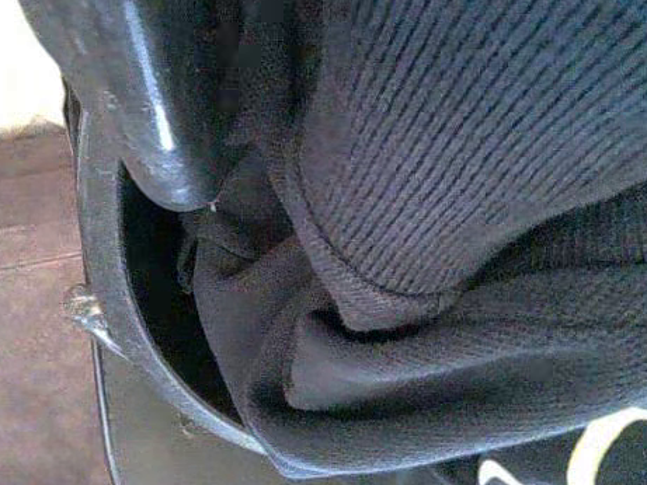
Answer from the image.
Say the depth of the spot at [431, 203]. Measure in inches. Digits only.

2.4

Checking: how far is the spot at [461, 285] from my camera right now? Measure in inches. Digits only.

2.7

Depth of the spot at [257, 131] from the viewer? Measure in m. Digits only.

0.086

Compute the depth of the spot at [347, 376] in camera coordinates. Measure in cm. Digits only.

8.1

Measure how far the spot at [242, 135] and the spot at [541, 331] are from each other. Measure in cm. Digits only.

5.3

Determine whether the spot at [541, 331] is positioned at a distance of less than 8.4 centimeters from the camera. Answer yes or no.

yes

